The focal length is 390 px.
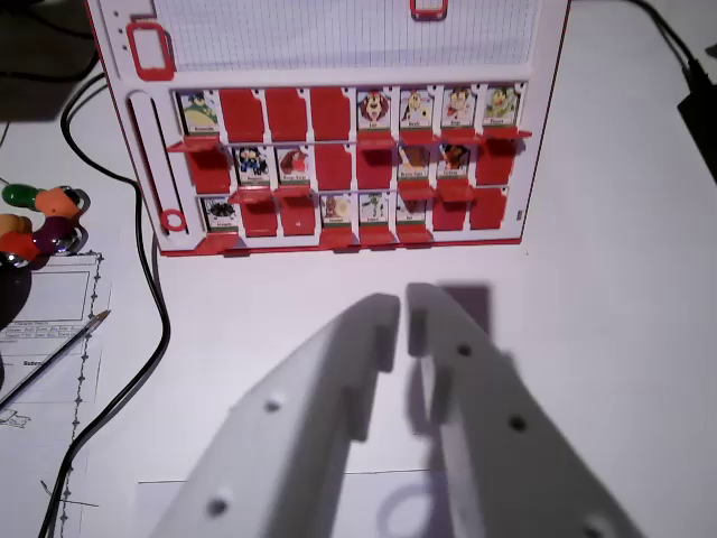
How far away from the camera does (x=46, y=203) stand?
0.339m

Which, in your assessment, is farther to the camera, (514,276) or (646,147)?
(646,147)

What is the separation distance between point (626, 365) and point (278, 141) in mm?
321

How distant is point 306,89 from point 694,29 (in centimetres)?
44.8

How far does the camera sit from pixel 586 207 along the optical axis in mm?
351

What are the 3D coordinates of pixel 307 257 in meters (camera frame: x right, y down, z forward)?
(-0.046, 0.002, 0.337)

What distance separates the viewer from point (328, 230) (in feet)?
1.070

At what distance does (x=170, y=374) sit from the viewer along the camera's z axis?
0.307 meters

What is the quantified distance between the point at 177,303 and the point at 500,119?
0.295 metres

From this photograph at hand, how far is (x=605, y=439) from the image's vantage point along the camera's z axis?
0.289 m

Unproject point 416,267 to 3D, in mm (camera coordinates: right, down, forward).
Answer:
(49, 11, 334)

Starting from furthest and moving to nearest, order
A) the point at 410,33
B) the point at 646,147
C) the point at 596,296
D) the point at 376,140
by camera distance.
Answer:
the point at 646,147, the point at 596,296, the point at 376,140, the point at 410,33

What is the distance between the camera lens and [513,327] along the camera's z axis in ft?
1.040

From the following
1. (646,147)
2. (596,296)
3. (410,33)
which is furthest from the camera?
(646,147)

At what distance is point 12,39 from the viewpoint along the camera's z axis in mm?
425

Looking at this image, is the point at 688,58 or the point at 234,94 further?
the point at 688,58

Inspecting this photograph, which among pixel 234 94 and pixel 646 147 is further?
pixel 646 147

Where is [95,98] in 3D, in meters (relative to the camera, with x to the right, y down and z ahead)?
(-0.269, -0.160, 0.396)

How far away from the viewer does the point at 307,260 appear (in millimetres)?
336

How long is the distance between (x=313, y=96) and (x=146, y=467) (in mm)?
295

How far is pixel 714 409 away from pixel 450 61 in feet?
1.083

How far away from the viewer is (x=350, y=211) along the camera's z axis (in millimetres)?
321

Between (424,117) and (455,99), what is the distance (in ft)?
0.081
